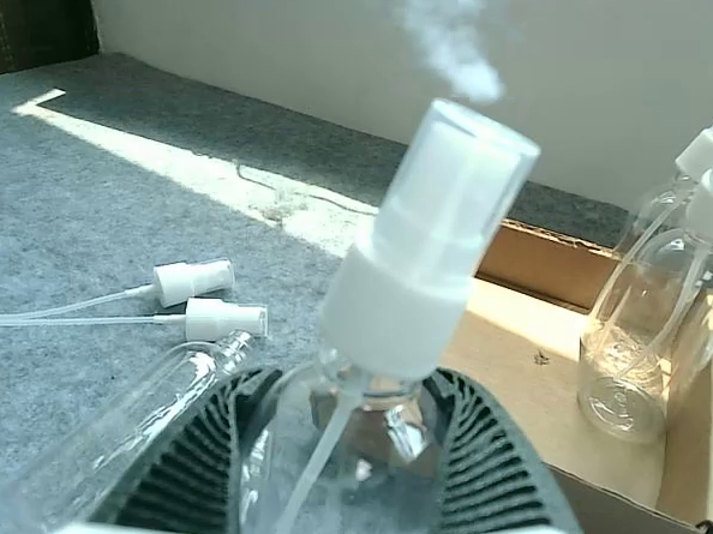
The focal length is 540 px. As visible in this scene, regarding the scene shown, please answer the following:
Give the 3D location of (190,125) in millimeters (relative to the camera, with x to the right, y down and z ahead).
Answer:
(-157, -134, 517)

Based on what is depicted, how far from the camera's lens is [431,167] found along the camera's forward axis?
78mm

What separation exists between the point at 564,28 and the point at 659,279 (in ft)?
0.800

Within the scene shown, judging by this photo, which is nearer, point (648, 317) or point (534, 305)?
point (648, 317)

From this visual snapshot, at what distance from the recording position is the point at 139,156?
459mm

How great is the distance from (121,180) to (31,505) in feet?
0.892

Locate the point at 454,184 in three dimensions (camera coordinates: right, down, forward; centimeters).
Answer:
(1.4, -1.2, 7.5)

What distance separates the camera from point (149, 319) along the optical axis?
0.296 metres

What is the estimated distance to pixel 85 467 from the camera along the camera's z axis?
0.224 metres

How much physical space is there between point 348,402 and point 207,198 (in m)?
0.343

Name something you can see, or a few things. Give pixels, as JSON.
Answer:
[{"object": "upright clear bottle", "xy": [331, 462]}]

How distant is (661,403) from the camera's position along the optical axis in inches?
10.26

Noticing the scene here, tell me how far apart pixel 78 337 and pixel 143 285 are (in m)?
0.049

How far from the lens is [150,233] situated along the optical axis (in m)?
0.366

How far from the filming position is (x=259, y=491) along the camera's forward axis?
0.090 meters

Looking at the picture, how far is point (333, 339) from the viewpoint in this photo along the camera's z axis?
8.8cm

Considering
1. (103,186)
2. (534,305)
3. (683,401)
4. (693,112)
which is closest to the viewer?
(683,401)

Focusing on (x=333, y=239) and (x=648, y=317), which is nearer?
(x=648, y=317)
